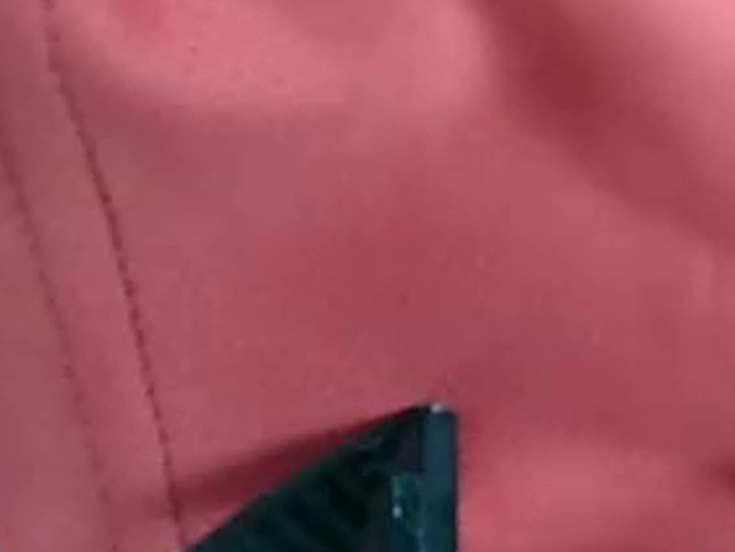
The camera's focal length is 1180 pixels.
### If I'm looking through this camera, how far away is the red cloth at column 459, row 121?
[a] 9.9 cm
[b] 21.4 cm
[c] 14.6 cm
[a]

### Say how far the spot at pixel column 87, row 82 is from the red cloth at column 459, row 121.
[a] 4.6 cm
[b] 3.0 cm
[b]

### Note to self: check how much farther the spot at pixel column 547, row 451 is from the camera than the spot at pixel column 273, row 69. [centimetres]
2.2 cm

